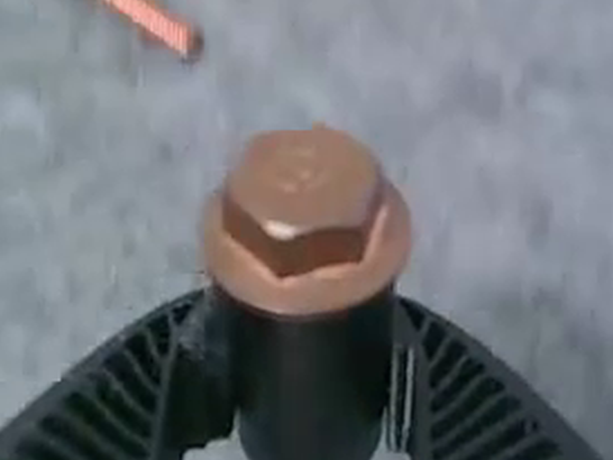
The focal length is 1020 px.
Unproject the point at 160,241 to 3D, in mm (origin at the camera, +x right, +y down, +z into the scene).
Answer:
(-36, 3, 252)

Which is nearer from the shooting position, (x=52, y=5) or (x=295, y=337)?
(x=295, y=337)

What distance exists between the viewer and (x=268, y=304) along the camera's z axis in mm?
106

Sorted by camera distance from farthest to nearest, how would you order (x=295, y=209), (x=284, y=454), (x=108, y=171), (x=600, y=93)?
(x=600, y=93)
(x=108, y=171)
(x=284, y=454)
(x=295, y=209)

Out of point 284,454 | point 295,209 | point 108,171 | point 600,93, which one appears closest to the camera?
point 295,209

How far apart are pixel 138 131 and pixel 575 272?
11.8cm

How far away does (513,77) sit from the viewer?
11.21 inches

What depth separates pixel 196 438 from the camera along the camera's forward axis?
0.399ft

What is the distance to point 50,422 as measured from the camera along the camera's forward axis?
102 millimetres

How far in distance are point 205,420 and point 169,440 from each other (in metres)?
0.01

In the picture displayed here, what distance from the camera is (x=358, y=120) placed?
272 millimetres

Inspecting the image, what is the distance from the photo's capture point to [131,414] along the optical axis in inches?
4.19

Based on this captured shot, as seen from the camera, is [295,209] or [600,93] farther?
[600,93]

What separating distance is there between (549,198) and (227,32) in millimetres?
98

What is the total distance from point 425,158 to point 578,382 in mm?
68

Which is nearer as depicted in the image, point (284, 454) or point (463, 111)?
point (284, 454)

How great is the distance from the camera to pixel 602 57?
0.29 metres

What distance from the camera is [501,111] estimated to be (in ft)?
0.92

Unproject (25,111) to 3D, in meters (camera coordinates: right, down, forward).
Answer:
(-0.072, -0.031, 0.262)

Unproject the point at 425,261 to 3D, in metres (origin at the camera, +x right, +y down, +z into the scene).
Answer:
(0.030, 0.008, 0.257)

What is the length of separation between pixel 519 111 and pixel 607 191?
32 millimetres

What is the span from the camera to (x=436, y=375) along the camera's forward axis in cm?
11.5

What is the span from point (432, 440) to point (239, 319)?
2.5 centimetres
